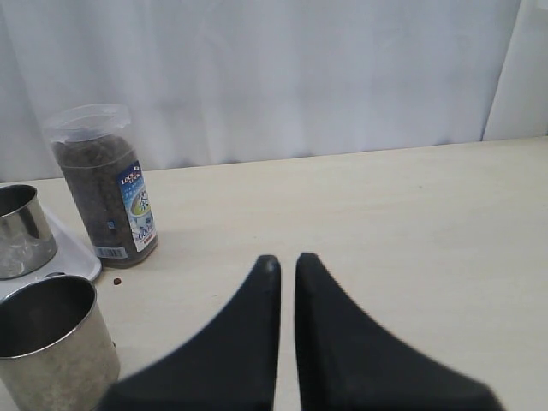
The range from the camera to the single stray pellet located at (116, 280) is 46 centimeters.
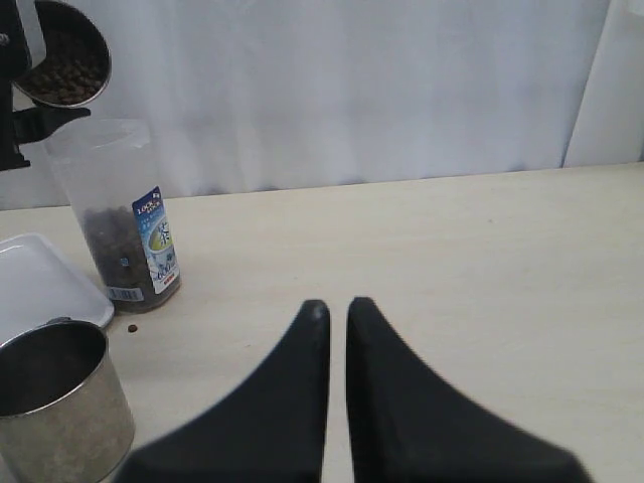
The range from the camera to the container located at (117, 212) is 43 centimeters.
